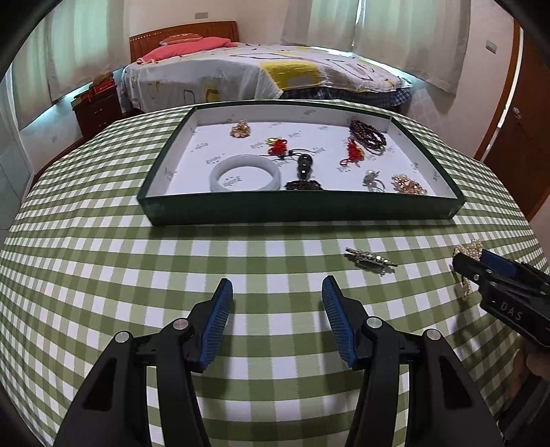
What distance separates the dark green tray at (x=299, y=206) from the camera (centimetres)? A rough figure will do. 16 centimetres.
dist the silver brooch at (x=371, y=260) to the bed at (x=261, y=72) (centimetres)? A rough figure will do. 50 centimetres.
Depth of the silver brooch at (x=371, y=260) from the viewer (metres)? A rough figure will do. 0.15 metres.
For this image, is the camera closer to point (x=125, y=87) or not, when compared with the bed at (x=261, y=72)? No.
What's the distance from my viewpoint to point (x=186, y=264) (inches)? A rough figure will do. 6 inches.
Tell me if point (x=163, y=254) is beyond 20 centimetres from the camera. No.
